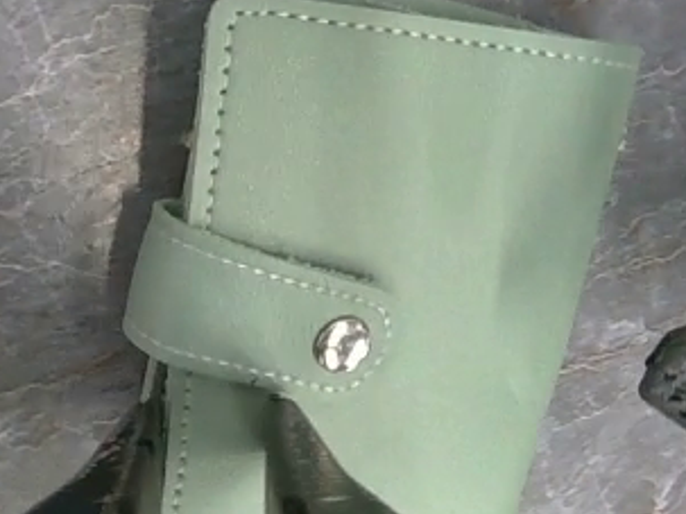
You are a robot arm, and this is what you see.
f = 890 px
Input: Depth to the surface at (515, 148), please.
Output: 15.0 centimetres
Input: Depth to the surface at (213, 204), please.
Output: 13.4 centimetres
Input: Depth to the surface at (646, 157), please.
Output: 19.1 centimetres
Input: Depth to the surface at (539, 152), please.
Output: 15.2 centimetres
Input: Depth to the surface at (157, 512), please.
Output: 9.3 centimetres
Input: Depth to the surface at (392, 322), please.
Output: 14.9 centimetres
